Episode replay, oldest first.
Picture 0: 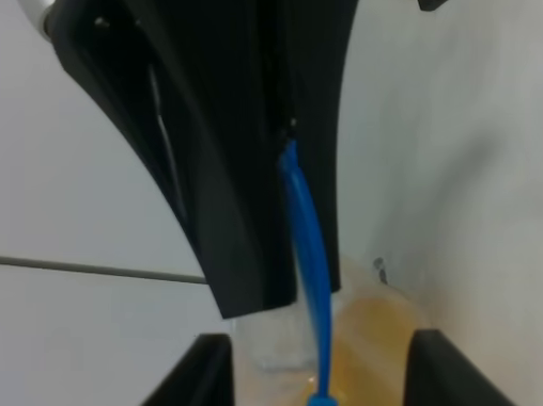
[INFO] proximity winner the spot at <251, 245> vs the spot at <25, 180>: spot at <251, 245>
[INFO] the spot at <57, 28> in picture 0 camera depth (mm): 138
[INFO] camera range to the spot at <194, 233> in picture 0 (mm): 141
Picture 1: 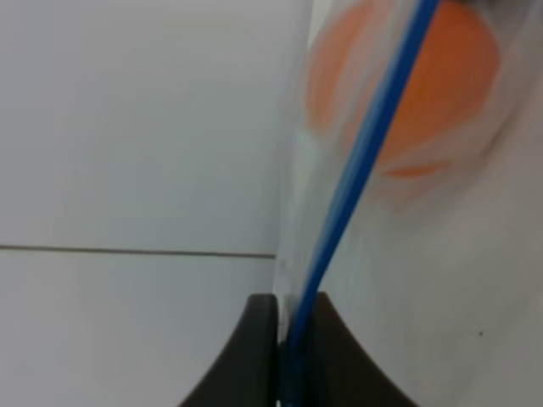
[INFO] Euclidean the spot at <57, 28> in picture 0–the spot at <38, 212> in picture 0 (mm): 399
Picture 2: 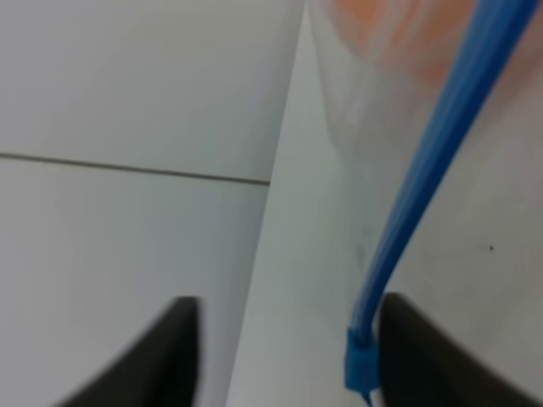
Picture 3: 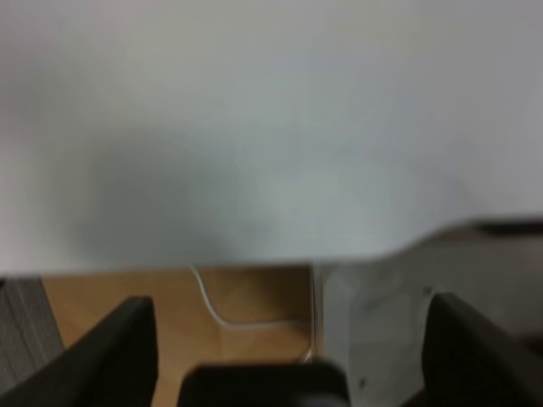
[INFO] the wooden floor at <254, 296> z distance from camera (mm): 557
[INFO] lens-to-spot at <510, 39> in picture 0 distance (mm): 311
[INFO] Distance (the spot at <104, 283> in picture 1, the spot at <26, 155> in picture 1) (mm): 117
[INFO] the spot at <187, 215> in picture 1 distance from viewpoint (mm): 424
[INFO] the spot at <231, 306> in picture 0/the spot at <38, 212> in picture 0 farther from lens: spot at <38, 212> in picture 0
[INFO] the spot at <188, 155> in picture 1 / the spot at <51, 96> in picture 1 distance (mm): 106
